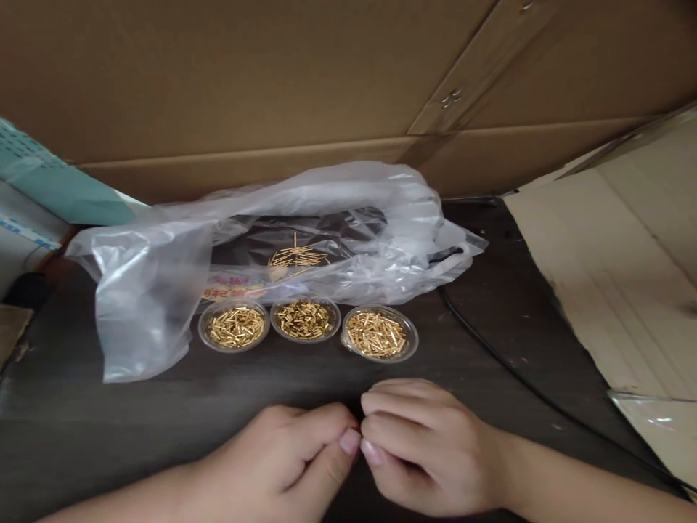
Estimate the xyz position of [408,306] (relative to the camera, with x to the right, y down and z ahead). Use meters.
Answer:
(0.069, 0.073, 0.322)

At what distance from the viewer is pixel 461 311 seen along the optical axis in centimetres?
33.9

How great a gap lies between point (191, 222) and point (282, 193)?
0.162 ft

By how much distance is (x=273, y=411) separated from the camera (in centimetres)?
16.4

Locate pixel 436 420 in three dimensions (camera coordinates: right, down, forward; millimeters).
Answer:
(53, 135, 172)

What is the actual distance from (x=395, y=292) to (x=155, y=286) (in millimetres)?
238

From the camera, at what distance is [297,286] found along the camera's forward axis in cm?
26.9

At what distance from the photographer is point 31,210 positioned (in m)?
0.219

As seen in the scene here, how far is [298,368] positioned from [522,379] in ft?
0.766

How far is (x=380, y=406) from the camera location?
0.579ft

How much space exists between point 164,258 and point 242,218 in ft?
0.697

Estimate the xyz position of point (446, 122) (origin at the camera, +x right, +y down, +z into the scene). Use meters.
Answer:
(0.084, -0.169, 0.255)

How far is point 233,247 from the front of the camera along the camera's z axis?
0.305 metres

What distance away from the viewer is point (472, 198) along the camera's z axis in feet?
1.659

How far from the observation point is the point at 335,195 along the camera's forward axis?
0.407 ft

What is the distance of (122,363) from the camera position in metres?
0.096

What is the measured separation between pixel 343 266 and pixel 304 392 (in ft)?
0.594

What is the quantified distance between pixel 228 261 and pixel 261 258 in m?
0.053
